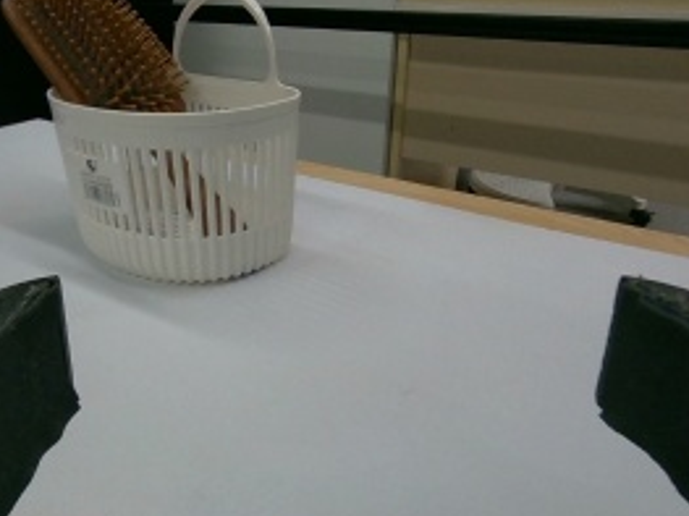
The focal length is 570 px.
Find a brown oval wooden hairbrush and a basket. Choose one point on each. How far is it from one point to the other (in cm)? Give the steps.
Brown oval wooden hairbrush: at (95, 48), depth ≈ 36.2 cm
Basket: at (179, 176), depth ≈ 30.0 cm
Offset in the image plane ≈ 11.2 cm
Depth offset = 36.2 - 30.0 = 6.2 cm
Total distance = √(offset in the image plane² + depth offset²) = √(11.2² + 6.2²) = 12.8 cm
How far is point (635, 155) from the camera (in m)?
1.266
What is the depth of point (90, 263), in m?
0.361
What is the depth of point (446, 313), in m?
0.306
